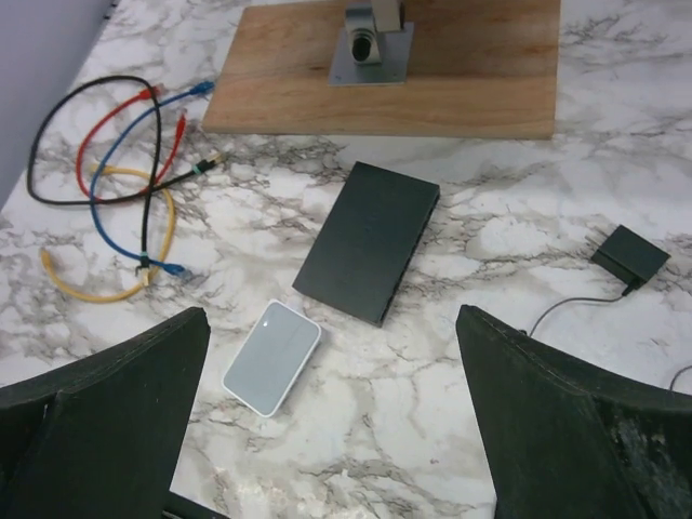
[request] fingertips to the black box at (x=354, y=267) under 10 centimeters? (Y/N)
[reply] N.
